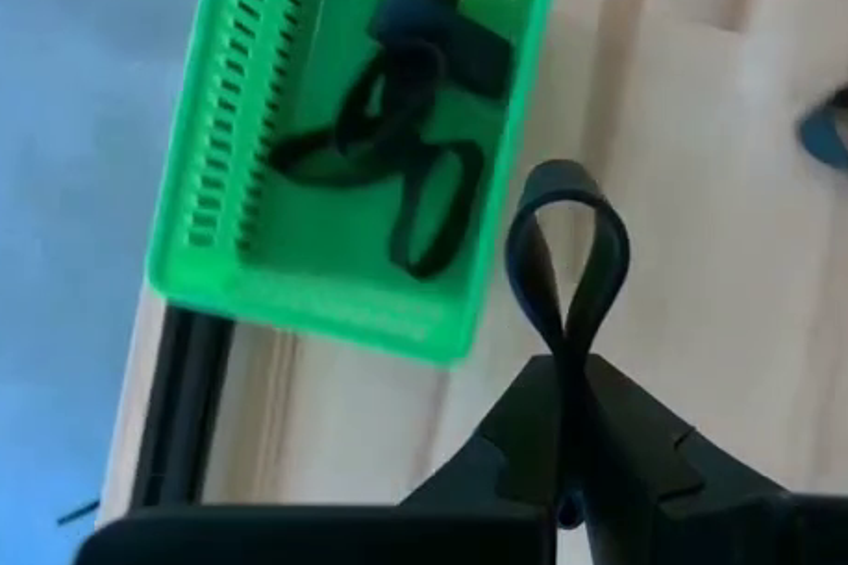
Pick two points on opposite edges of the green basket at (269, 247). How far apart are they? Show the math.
Actual size ≈ 11.1 cm
Opposite edges: (183, 88), (515, 156)
Size in pixels = √((515 − 183)² + (156 − 88)²) = 339 px
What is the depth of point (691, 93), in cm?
23.7
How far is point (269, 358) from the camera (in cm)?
25.4
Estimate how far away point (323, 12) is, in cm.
24.1
